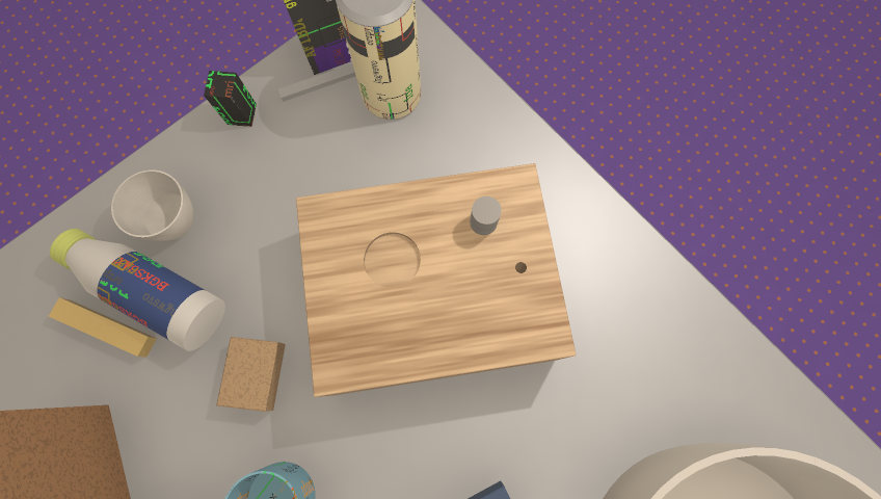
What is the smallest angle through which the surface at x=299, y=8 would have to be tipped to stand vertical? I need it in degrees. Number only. 0
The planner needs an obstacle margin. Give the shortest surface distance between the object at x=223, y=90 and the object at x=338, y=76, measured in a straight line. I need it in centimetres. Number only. 2.3
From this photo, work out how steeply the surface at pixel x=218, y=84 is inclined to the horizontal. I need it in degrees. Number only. 0
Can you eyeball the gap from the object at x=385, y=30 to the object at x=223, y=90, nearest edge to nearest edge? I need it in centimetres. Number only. 9.5
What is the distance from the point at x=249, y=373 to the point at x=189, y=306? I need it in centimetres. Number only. 6.6
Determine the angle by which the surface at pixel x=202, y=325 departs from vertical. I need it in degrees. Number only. 0
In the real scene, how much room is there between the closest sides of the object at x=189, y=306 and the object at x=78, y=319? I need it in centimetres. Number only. 0.9
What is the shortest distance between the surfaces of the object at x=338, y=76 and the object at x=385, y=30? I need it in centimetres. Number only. 0.5
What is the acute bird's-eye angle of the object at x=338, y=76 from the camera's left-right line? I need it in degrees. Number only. 22
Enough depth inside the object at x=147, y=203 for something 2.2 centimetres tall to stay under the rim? Yes.
